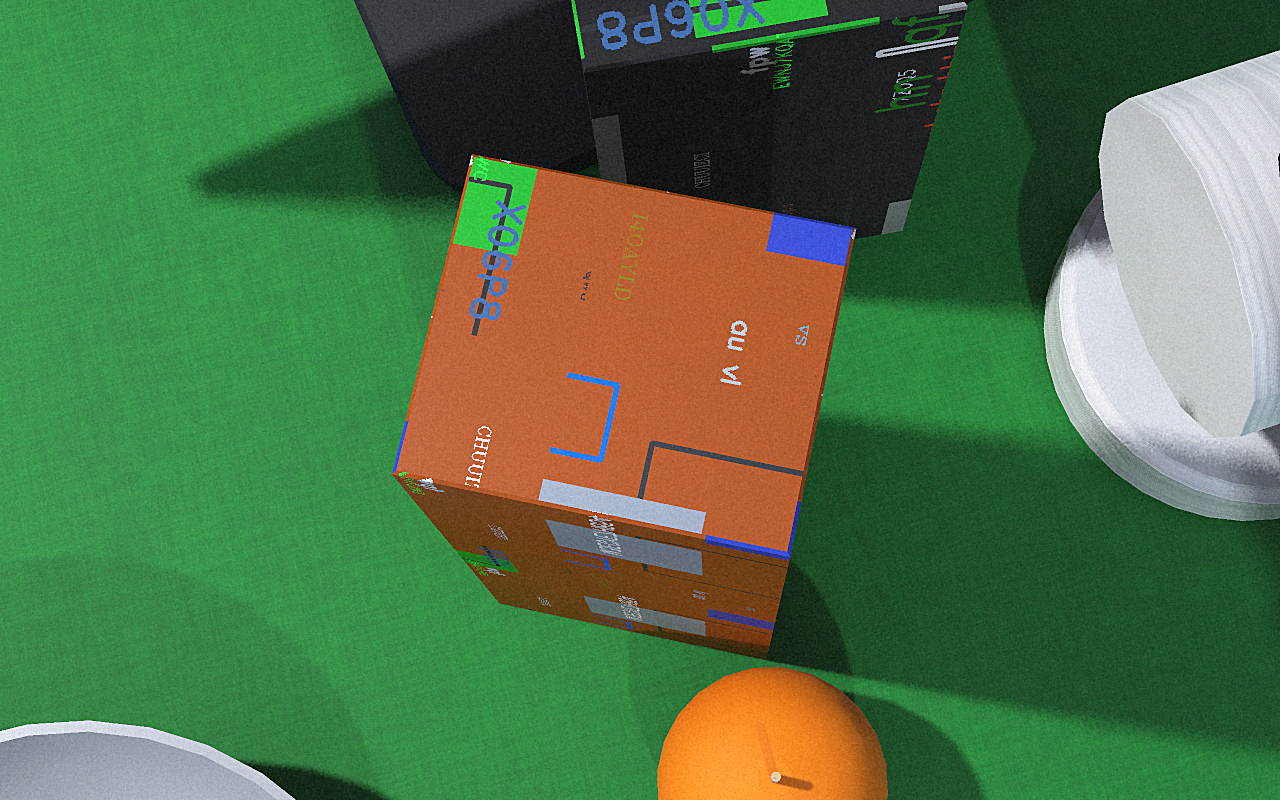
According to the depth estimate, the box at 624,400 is 38.7 cm from the camera.
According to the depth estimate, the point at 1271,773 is 55.8 cm from the camera.
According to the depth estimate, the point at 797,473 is 38.3 cm from the camera.
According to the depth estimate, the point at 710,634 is 53.7 cm from the camera.
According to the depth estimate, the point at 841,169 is 53.6 cm from the camera.
